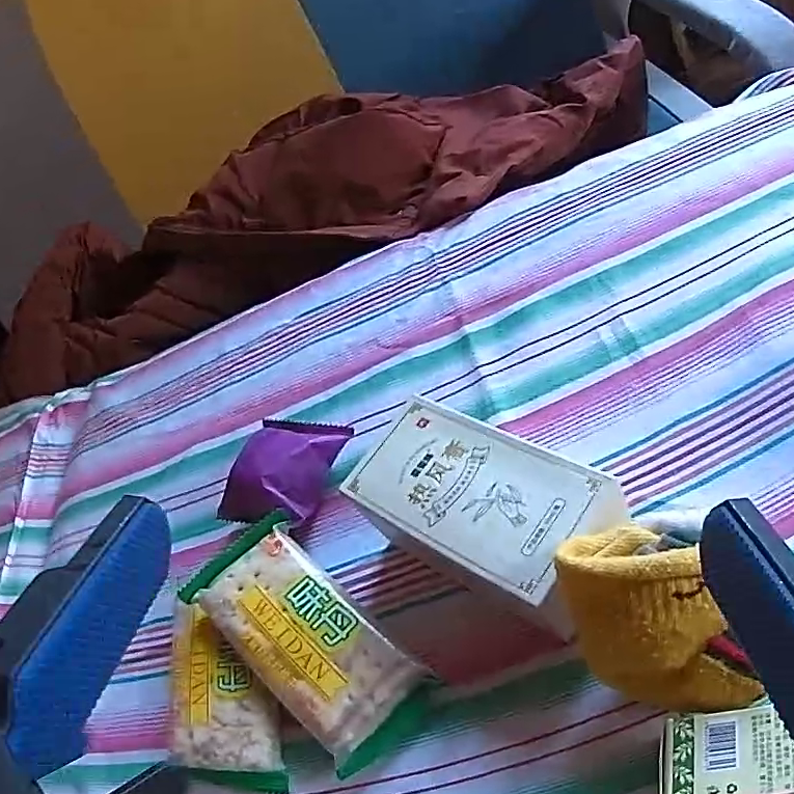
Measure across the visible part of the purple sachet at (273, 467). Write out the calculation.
Physical span ≈ 4.7 cm
Opposite edges: (239, 454), (327, 490)
Span in pixels = √((327 − 239)² + (490 − 454)²) = 95 px
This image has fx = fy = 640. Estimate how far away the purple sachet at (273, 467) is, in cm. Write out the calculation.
Distance from the camera = focal length × physical span ÷ span in pixels = 640 × 4.7 ÷ 95 = 31.7 cm
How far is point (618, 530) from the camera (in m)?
0.19
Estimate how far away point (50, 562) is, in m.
0.34
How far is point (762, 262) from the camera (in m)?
0.30
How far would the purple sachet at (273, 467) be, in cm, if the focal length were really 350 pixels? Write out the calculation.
Distance from the camera = focal length × physical span ÷ span in pixels = 350 × 4.7 ÷ 95 = 17.3 cm
